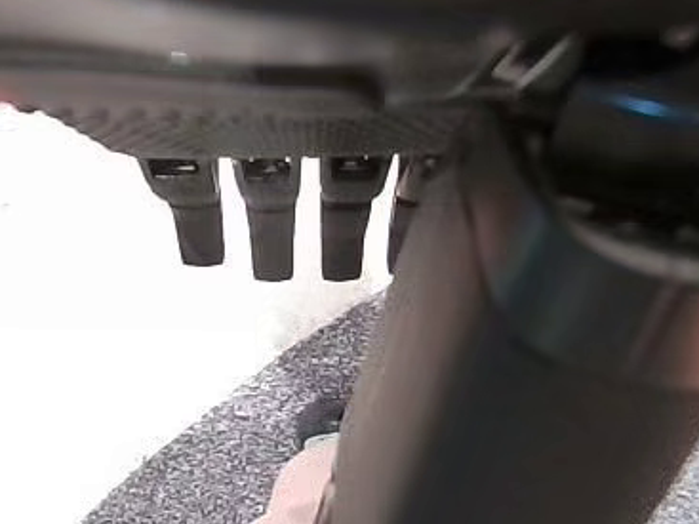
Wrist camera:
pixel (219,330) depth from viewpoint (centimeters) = 52.7
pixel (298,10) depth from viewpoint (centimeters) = 5.3
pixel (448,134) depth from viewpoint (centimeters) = 7.2
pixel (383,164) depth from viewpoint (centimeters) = 14.5
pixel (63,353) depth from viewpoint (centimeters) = 51.9
